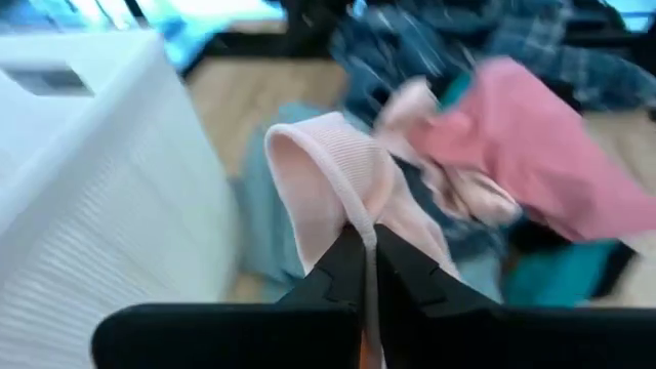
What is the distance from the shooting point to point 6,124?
330mm

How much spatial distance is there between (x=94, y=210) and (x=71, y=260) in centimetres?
2.6

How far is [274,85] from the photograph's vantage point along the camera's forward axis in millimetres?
567

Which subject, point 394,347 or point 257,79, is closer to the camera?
point 394,347

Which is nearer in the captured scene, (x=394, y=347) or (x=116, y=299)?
(x=394, y=347)

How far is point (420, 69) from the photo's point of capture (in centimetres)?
34.6

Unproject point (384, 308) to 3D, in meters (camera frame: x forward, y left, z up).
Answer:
(0.083, -0.013, -0.030)

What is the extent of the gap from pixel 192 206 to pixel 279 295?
0.120m

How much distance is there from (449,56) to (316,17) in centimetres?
16.4

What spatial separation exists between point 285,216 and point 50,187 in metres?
0.176

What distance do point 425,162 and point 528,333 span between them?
26.1 cm

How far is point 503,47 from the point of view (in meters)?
0.354

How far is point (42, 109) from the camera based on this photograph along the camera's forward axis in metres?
0.303

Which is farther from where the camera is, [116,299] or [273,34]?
[273,34]

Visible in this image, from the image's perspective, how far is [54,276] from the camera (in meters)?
0.150

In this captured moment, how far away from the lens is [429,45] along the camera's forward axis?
0.354 meters

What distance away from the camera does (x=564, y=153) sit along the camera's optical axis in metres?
0.282

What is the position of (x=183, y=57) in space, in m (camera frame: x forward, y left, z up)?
(0.653, 0.291, 0.258)

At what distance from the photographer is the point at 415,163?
284mm

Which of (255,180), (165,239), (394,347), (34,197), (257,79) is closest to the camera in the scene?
(394,347)

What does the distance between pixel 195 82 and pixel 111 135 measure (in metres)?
0.483

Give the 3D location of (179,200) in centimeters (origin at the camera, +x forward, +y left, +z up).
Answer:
(23.7, 10.8, -0.9)

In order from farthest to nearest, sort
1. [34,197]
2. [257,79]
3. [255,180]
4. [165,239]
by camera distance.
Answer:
[257,79]
[255,180]
[165,239]
[34,197]
